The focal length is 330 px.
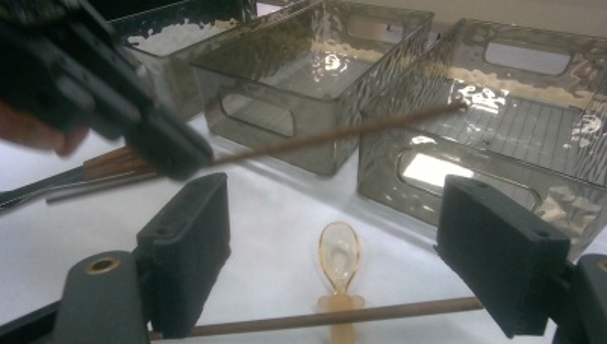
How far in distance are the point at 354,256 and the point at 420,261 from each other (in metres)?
0.044

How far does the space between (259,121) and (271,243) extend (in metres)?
0.138

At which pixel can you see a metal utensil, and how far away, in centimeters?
[80, 175], 29.2 centimeters

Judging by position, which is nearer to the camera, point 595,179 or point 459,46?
point 595,179

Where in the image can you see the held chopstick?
(332, 137)

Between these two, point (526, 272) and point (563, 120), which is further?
point (563, 120)

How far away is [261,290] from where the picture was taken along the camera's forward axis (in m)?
0.211

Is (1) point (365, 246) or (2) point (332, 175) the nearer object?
(1) point (365, 246)

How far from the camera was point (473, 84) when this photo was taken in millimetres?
413

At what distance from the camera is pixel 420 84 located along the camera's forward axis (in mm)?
324

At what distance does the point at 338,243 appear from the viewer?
23.8 centimetres

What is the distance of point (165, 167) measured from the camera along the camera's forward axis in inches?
7.09

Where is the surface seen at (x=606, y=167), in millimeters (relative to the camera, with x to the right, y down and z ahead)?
(207, -3, 223)

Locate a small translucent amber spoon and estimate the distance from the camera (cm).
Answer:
[339, 255], 23.0 cm

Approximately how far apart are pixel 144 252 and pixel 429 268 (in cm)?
19.6

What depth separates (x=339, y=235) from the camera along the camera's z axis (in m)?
0.243

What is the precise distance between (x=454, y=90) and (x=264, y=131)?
25.6cm

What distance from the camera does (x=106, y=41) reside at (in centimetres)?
17.6

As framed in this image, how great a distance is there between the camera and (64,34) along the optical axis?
0.159 meters

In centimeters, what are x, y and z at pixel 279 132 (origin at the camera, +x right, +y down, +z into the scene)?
(-2.1, -3.4, 28.9)
